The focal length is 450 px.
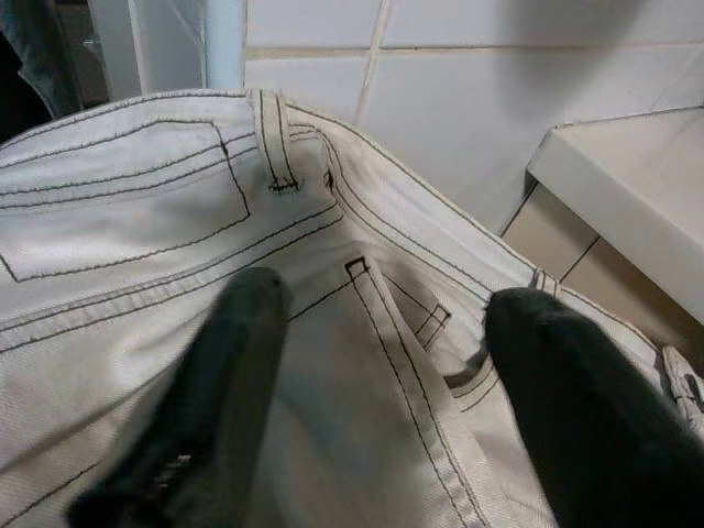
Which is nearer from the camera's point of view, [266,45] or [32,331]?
[32,331]

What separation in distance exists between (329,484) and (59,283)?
0.320ft

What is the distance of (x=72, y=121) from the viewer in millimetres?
149

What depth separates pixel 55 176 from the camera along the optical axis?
144mm

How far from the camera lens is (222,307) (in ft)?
0.258

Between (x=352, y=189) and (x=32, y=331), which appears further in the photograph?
(x=352, y=189)

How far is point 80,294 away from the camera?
0.133 m

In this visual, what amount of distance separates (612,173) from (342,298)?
8.55 inches

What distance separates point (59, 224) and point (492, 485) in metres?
0.156

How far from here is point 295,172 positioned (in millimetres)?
160

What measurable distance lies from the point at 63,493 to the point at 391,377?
0.301 ft

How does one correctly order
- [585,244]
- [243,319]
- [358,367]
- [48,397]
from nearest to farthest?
1. [243,319]
2. [48,397]
3. [358,367]
4. [585,244]

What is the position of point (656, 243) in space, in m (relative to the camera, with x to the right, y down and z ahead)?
(0.175, -0.008, 0.255)

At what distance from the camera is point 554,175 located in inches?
11.93

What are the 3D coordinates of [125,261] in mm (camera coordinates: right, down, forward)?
(-72, 1, 142)

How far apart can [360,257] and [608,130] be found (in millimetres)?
246

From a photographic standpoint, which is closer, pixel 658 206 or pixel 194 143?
pixel 194 143

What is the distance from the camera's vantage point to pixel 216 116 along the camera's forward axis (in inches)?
6.32

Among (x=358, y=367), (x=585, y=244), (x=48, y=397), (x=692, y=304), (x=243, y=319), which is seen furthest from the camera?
(x=585, y=244)

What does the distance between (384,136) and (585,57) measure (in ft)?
0.451

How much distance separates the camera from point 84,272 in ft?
0.448

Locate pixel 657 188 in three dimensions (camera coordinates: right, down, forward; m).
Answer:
(0.188, -0.042, 0.273)

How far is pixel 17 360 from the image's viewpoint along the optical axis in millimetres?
111
